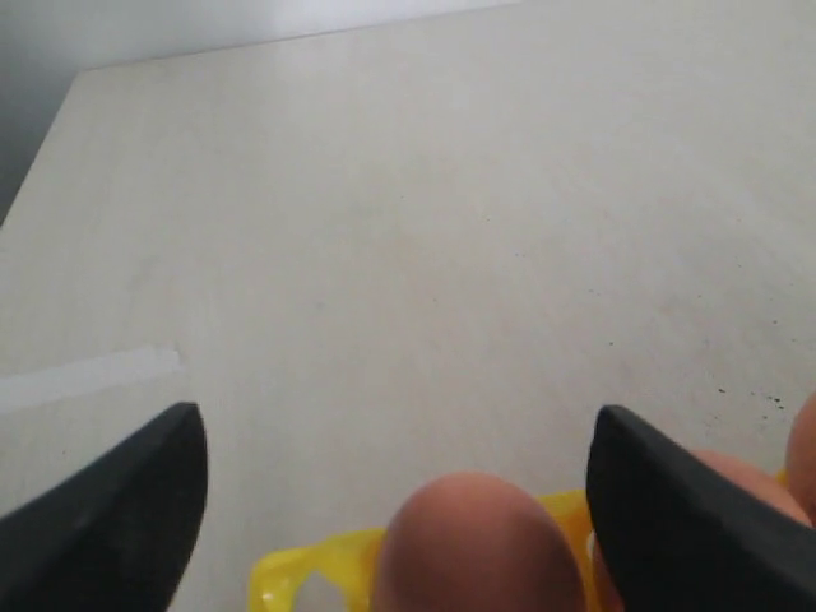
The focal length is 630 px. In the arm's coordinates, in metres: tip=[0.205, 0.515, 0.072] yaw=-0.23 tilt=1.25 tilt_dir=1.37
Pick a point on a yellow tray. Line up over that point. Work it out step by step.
Yellow tray: pixel (287, 580)
Spot straight below the gripper: (407, 482)
Offset right in the picture ≈ -0.032 m
Offset up in the picture ≈ -0.001 m
Picture right, in the arm's axes = (cos(yaw), sin(yaw)) = (cos(-0.23), sin(-0.23)) = (0.974, -0.228)
Picture up, in the arm's axes = (-sin(yaw), cos(yaw)) = (0.228, 0.974)
Move = offset right × picture right + offset up × picture up = -0.032 × (0.974, -0.228) + (-0.001) × (0.228, 0.974) = (-0.031, 0.006) m
New position = tip + move = (0.205, 0.515) + (-0.031, 0.006) = (0.174, 0.521) m
Length of the move = √((-0.031)² + 0.006²) = 0.032 m
Lined up already (within 0.02 m)? 0.032 ≥ 0.02, so no
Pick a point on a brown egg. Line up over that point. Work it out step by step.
Brown egg: pixel (466, 542)
Spot straight below the gripper: (407, 482)
Offset right in the picture ≈ 0.010 m
Offset up in the picture ≈ -0.017 m
Picture right, in the arm's axes = (cos(yaw), sin(yaw)) = (cos(-0.23), sin(-0.23)) = (0.974, -0.228)
Picture up, in the arm's axes = (-sin(yaw), cos(yaw)) = (0.228, 0.974)
Move = offset right × picture right + offset up × picture up = 0.010 × (0.974, -0.228) + (-0.017) × (0.228, 0.974) = (0.006, -0.019) m
New position = tip + move = (0.205, 0.515) + (0.006, -0.019) = (0.211, 0.496) m
Length of the move = √(0.006² + (-0.019)²) = 0.01992 m
Lined up already (within 0.02 m)? 0.01992 < 0.02, so yes
